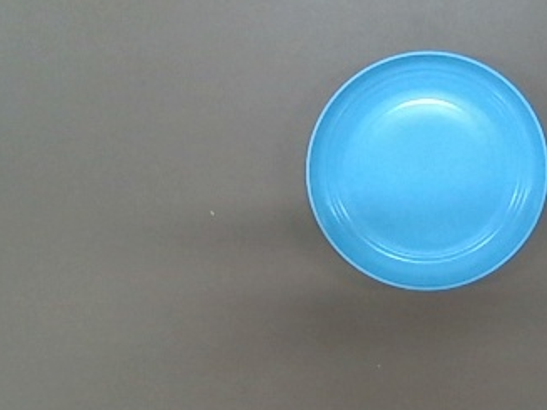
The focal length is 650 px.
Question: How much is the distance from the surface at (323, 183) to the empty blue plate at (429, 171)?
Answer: 8.9 centimetres

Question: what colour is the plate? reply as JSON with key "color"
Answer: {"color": "blue"}

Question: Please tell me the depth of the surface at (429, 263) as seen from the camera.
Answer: 53.8 centimetres

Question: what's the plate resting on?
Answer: The plate is on a plain flat surface.

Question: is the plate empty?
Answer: Yes, it's empty.

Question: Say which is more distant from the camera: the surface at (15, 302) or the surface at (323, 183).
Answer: the surface at (15, 302)

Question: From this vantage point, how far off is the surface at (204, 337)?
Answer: 60.5 centimetres

